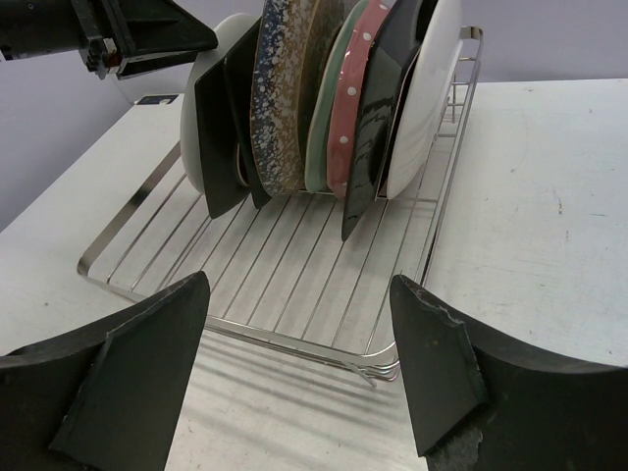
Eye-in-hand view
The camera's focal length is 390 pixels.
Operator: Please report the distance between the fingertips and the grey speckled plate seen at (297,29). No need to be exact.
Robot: 21 cm
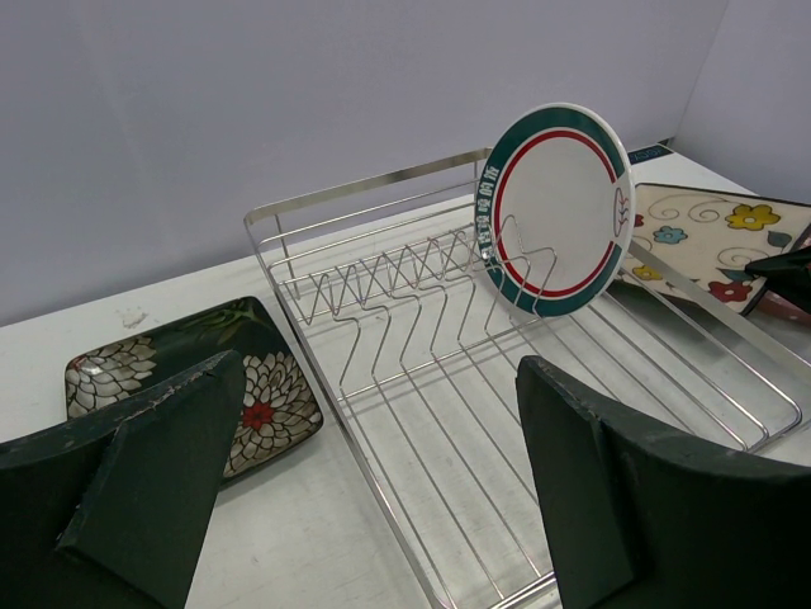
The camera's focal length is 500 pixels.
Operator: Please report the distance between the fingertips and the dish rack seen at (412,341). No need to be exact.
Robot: 37 cm
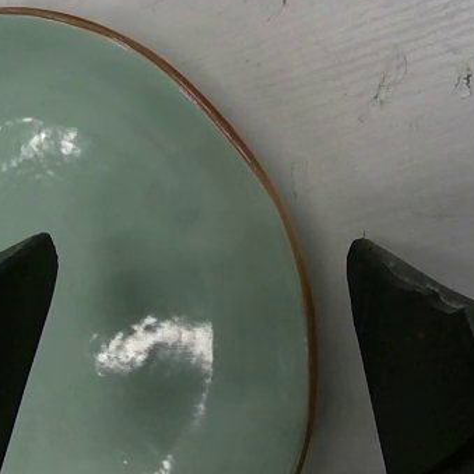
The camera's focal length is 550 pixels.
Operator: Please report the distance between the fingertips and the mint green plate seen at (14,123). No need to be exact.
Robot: 9 cm
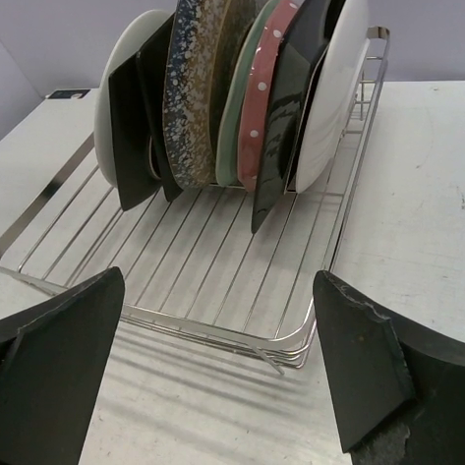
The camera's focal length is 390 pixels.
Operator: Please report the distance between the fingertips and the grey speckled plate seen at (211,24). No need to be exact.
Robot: 22 cm
